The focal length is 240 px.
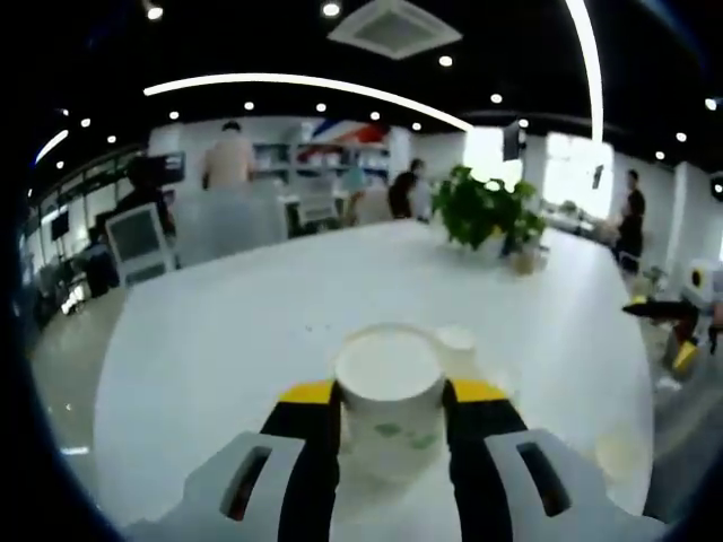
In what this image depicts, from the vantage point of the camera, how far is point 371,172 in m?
5.43

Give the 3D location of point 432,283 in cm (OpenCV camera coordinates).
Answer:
(11.5, 1.4, 59.0)

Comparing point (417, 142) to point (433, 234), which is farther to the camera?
point (417, 142)

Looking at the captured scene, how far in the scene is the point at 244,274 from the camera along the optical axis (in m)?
0.60

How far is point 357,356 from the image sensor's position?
0.354 feet

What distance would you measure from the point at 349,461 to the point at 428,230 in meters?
1.06

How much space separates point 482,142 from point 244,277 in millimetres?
6041

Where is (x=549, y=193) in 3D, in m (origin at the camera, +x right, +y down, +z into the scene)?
(3.610, -1.863, 4.170)

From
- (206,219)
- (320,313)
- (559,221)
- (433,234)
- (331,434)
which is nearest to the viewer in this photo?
(331,434)

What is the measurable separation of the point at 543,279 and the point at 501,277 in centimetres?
16.0

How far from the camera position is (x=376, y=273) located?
638mm

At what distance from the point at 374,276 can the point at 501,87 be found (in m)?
4.66

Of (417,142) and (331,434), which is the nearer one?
(331,434)

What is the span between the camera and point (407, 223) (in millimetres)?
1274

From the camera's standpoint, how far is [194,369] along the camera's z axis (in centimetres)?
27.2

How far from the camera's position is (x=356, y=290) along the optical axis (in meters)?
0.54

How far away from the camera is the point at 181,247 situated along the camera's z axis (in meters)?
0.63

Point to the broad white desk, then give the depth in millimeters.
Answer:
(227, 328), 382 millimeters
